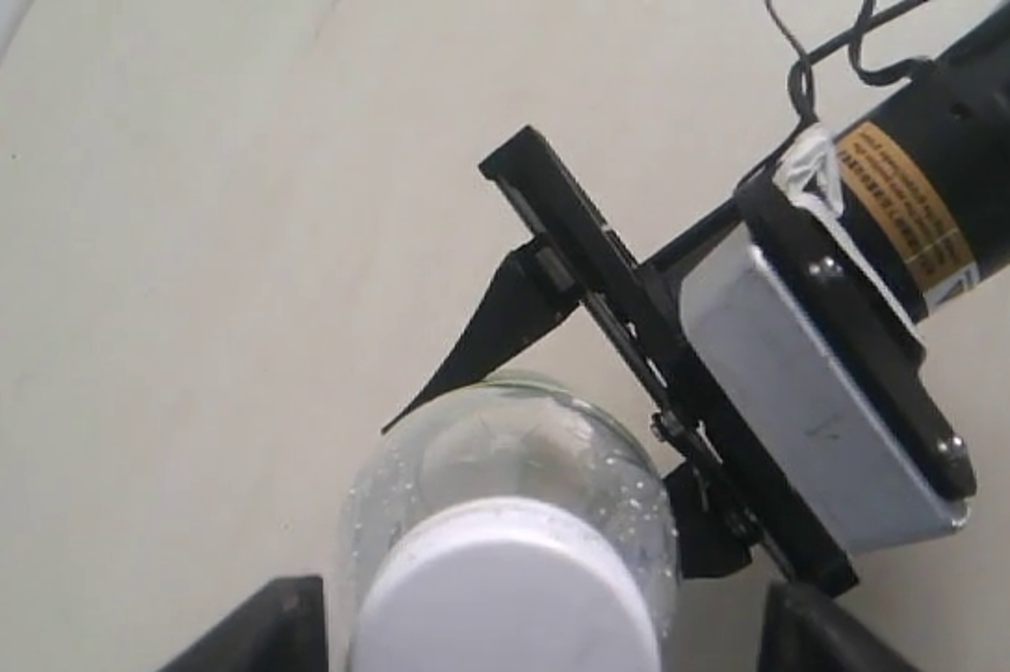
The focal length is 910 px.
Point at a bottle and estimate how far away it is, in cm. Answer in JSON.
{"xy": [511, 567], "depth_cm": 10.7}
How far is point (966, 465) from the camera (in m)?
0.186
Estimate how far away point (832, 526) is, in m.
0.191
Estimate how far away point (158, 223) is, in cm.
36.9
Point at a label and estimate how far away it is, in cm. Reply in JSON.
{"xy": [882, 175], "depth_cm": 23.0}
